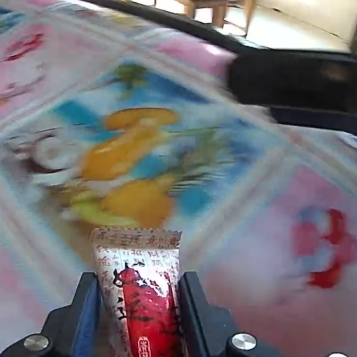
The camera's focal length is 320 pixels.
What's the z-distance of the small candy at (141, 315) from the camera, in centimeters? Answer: 9.8 centimeters.
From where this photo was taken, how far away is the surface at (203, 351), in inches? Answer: 2.9 inches.
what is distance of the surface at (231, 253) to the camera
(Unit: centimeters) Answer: 13.9 centimeters.
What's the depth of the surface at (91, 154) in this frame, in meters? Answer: 0.172 meters.
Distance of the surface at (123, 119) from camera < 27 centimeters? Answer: Yes.
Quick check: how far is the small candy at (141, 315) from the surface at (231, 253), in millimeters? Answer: 56 millimeters.
